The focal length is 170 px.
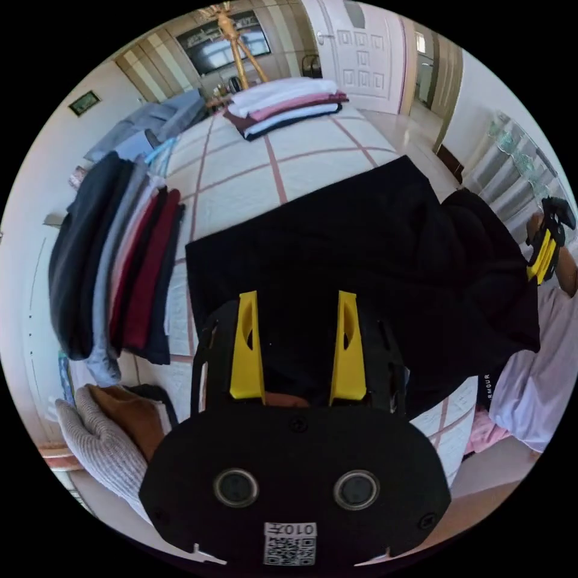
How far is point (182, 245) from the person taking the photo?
0.294m

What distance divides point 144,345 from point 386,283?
400 mm

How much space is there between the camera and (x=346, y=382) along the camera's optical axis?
64mm

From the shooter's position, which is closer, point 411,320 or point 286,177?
point 411,320

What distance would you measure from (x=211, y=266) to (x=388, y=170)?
1.183 ft

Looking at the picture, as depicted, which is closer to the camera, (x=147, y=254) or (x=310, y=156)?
(x=147, y=254)

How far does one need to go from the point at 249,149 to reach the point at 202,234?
26.4 cm

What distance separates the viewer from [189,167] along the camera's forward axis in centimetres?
36.8

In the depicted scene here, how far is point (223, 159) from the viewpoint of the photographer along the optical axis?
1.111ft

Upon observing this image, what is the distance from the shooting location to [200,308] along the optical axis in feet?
0.777

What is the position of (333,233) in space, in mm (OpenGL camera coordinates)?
(61, 88, -227)

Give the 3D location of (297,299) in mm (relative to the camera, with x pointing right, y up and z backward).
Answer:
(8, -6, -219)

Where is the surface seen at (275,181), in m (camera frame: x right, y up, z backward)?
(-0.030, 0.217, -0.281)

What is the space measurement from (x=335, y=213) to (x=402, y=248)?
0.367ft

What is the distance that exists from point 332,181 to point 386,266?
18.0 cm

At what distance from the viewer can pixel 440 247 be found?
0.196 m

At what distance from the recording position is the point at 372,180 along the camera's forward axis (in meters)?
0.232

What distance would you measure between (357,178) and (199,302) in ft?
1.090

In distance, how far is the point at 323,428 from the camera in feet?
0.147

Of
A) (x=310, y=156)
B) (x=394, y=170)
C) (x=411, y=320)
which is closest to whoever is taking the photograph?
(x=411, y=320)

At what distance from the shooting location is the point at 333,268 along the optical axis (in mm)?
218

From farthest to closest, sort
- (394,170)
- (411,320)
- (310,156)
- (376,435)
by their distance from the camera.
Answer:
1. (310,156)
2. (394,170)
3. (411,320)
4. (376,435)

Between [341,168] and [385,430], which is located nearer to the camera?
[385,430]
